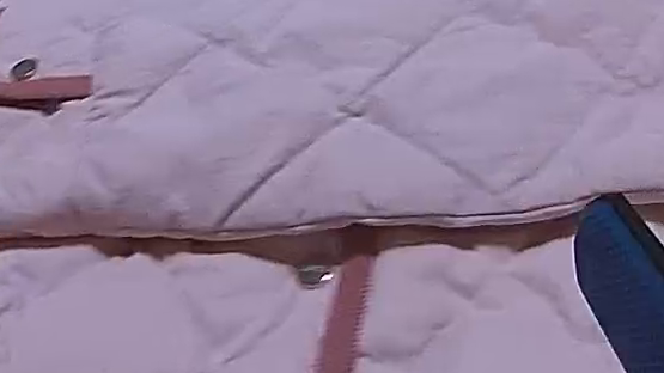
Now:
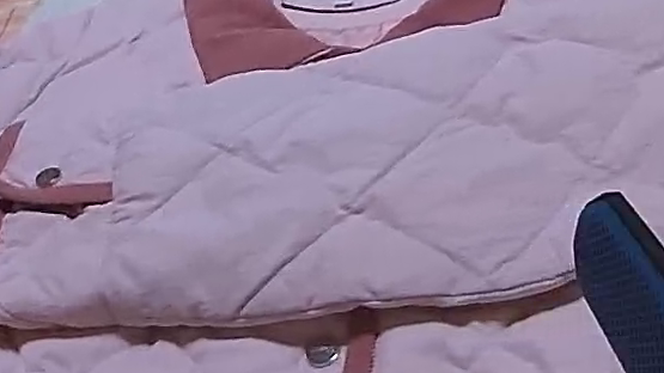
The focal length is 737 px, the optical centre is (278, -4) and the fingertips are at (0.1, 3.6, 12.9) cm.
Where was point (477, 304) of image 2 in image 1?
[486, 226]
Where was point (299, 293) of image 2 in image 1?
[288, 205]
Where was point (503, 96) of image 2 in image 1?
out of view
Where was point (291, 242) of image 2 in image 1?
[281, 147]
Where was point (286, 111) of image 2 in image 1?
[282, 0]
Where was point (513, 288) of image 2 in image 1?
[527, 211]
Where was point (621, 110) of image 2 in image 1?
[650, 17]
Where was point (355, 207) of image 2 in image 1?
[354, 109]
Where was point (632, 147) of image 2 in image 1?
[660, 59]
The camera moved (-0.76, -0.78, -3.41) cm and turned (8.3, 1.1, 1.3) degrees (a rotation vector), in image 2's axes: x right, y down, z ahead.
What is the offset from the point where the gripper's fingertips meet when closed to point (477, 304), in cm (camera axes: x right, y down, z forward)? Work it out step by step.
Same point in image 1: (486, 226)
Lens distortion: too large to triangulate
Depth ~ 27.1 cm
Right of the camera ~ 8.0 cm
Down from the camera ~ 12.5 cm
Offset = (right, down, depth) - fingertips = (8.0, 12.5, 27.1) - (0.1, 3.6, 12.9) = (7.9, 8.9, 14.2) cm
If I closed now, would that point be between the fingertips? no
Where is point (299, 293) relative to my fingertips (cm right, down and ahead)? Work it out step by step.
Same point in image 1: (288, 205)
Lens distortion: too large to triangulate
Depth ~ 28.5 cm
Right of the camera ~ 0.9 cm
Down from the camera ~ 12.2 cm
Offset = (right, down, depth) - fingertips = (0.9, 12.2, 28.5) - (0.1, 3.6, 12.9) = (0.8, 8.6, 15.6) cm
If I closed now, would that point be between the fingertips? no
